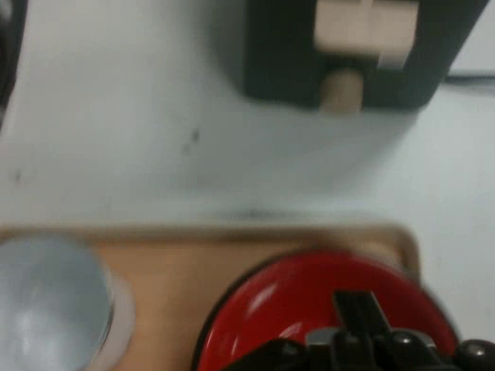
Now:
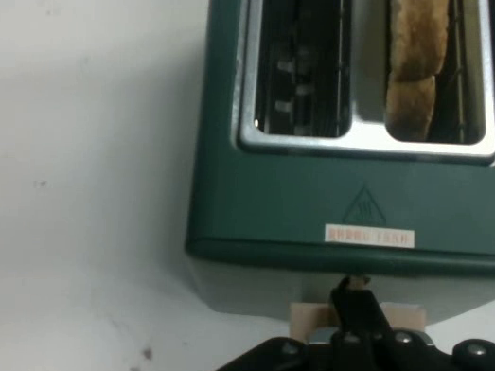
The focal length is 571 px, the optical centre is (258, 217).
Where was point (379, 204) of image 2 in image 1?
out of view
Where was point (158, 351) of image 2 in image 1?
[203, 135]
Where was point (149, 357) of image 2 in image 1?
[196, 139]
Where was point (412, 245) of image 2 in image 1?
out of view
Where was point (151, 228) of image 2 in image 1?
[196, 42]
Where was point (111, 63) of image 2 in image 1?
out of view
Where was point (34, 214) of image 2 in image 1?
[99, 29]
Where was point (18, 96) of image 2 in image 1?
out of view
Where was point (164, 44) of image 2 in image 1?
out of view
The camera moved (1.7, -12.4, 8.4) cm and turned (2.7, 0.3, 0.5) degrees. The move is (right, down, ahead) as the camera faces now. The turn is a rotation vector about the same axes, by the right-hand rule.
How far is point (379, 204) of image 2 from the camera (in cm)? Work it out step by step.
In image 1: out of view, so can't triangulate
Depth by eye ≈ 19.8 cm
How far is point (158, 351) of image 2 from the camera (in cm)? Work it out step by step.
In image 1: (203, 135)
Lens distortion: small
Corrected for the turn = (203, 135) rotated by (-2.7, -0.3, -0.5) degrees = (200, 163)
Shift in y = 163 − 351 = -188 px
Pixels from centre = 163 − 217 = -54 px
Depth = (focal length × move down − pixels from centre × move ahead) / shift = (571 × (-12.4) − (-54) × 8.4) / (-188) = (-7080.4 − (-453.6)) / (-188) = -6626.8 / (-188) = 35.2 cm
